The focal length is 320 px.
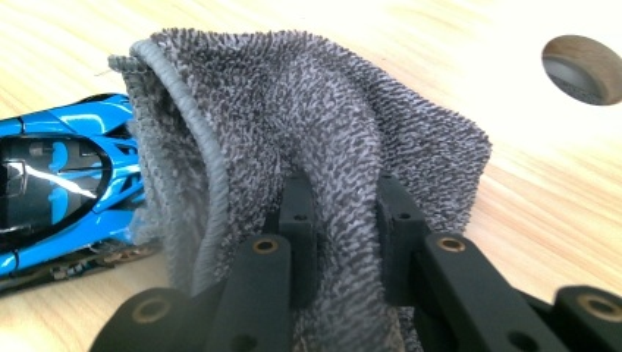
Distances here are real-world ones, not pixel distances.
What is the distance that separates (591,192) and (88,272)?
0.22 m

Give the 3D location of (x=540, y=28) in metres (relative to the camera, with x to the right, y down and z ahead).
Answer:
(0.136, -0.087, 0.188)

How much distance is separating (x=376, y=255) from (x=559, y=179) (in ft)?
0.43

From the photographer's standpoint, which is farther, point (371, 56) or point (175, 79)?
point (371, 56)

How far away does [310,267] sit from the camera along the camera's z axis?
7.1 centimetres

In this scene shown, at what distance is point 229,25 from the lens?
0.18m

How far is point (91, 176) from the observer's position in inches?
4.63

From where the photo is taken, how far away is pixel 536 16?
19.1 centimetres

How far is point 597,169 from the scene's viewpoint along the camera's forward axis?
6.11 inches

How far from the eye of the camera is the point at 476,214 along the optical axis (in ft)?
0.47

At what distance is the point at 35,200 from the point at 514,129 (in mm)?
209

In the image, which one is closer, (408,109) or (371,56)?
(408,109)

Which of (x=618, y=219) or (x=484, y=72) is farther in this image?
(x=484, y=72)

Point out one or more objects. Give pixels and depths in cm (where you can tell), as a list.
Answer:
- car (57, 176): 11.5 cm
- cloth (330, 116)

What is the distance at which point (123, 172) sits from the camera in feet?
0.39

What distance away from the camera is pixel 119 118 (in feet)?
0.42

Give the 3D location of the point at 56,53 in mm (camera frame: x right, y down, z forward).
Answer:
(-133, -64, 165)

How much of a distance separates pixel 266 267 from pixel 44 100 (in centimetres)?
16.4
